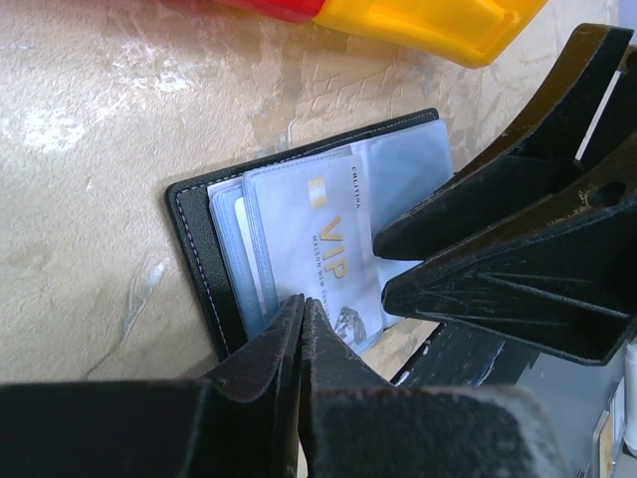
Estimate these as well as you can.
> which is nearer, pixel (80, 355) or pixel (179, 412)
Pixel (179, 412)
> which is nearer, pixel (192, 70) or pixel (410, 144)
Pixel (192, 70)
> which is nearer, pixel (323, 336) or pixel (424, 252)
Pixel (323, 336)
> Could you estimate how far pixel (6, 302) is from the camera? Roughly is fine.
Approximately 10 cm
